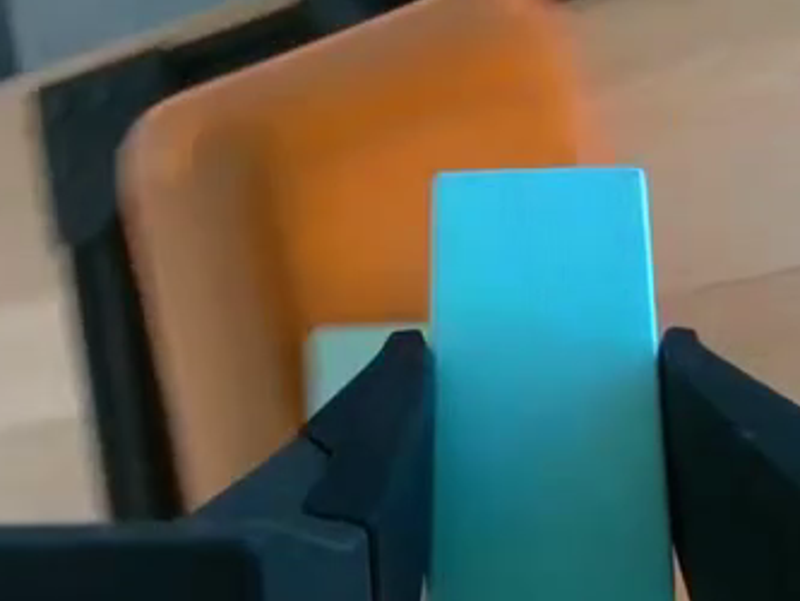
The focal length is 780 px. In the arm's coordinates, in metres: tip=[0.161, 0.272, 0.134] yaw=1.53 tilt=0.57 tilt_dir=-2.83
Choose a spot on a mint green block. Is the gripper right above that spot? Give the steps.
Mint green block: at (541, 308)
Where the gripper would land: (540, 380)
Gap right in the picture ≈ 0.002 m
Gap up in the picture ≈ 0.009 m
Picture right, in the arm's axes = (cos(yaw), sin(yaw)) = (cos(1.53), sin(1.53)) = (0.041, 0.999)
Picture up, in the arm's axes = (-sin(yaw), cos(yaw)) = (-0.999, 0.041)
Move = gap right × picture right + gap up × picture up = 0.002 × (0.041, 0.999) + 0.009 × (-0.999, 0.041) = (-0.009, 0.002) m
Target = tip + move = (0.161, 0.272) + (-0.009, 0.002) = (0.152, 0.274) m
Distance to move = √((-0.009)² + 0.002²) = 0.009 m
Lined up (within 0.02 m)? 0.009 < 0.02, so yes
